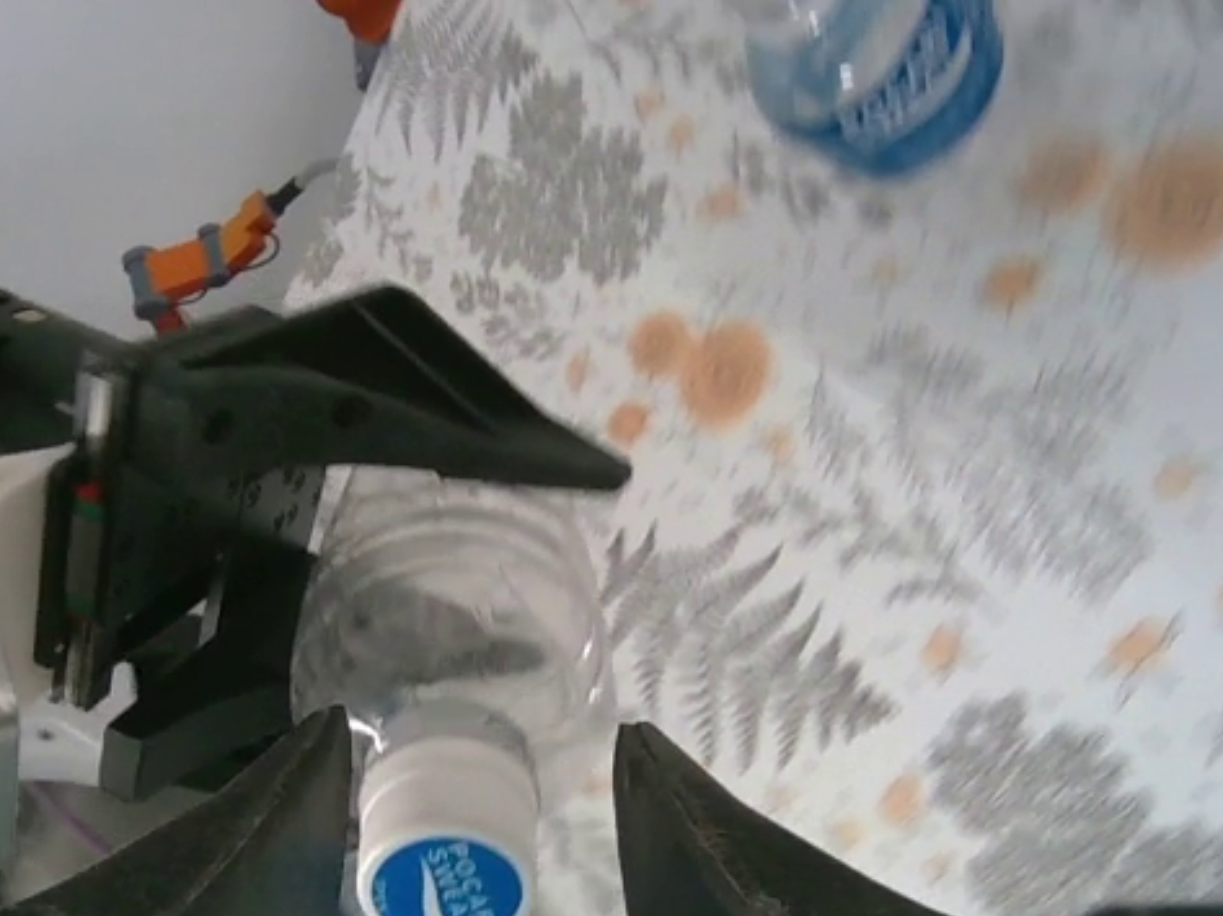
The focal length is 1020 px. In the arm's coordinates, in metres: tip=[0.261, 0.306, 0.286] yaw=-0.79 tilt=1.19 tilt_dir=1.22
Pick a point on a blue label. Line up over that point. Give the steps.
Blue label: pixel (877, 53)
Spot straight below the gripper: (1087, 737)
Gap right in the picture ≈ -0.002 m
Gap up in the picture ≈ 0.185 m
Picture right, in the arm's axes = (cos(yaw), sin(yaw)) = (cos(-0.79), sin(-0.79)) = (0.704, -0.710)
Picture up, in the arm's axes = (-sin(yaw), cos(yaw)) = (0.710, 0.704)
Move = gap right × picture right + gap up × picture up = -0.002 × (0.704, -0.710) + 0.185 × (0.710, 0.704) = (0.130, 0.132) m
Target = tip + move = (0.261, 0.306) + (0.130, 0.132) = (0.391, 0.438) m
Length of the move = √(0.130² + 0.132²) = 0.185 m
Lined up before moving (within 0.02 m)? 0.185 ≥ 0.02, so no
